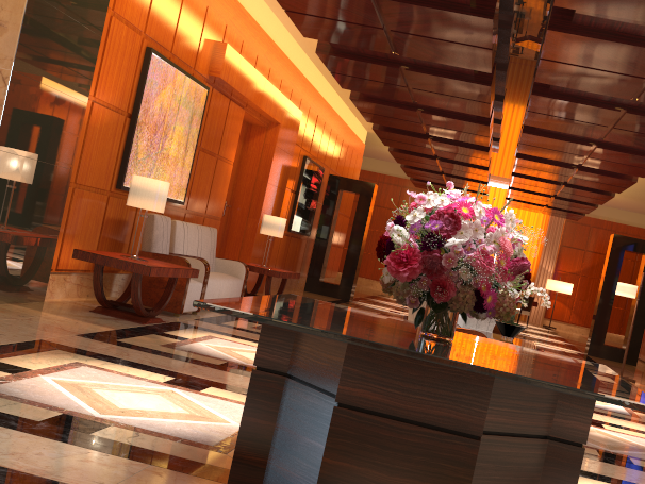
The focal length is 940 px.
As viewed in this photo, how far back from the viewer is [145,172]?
33.1 ft

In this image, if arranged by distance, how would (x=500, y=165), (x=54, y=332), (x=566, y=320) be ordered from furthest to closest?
1. (x=566, y=320)
2. (x=500, y=165)
3. (x=54, y=332)

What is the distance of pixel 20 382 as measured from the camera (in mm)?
4900

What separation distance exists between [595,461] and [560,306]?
24490 millimetres

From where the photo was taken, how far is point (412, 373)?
10.6 feet

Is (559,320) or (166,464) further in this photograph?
(559,320)

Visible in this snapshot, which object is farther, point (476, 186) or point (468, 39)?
point (476, 186)

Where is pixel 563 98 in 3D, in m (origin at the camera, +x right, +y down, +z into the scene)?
(2.83, -1.69, 10.98)

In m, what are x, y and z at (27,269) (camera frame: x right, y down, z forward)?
(-2.46, 0.23, 8.01)

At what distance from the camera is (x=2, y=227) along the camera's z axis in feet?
24.5

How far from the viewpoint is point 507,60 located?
44.0 feet

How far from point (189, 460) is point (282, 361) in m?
0.71

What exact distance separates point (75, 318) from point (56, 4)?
98.4 inches

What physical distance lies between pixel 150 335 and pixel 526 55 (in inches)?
293

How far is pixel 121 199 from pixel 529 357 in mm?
6635

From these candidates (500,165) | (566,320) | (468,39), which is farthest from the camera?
(566,320)

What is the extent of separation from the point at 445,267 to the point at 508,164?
21.7 meters

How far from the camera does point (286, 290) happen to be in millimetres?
18353

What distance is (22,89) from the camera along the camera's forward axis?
24.1 feet

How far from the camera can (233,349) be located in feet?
26.1

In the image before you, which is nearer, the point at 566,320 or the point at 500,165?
the point at 500,165

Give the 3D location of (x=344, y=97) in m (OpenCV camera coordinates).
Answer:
(0.47, -3.06, 20.06)

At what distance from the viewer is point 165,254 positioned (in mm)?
9481
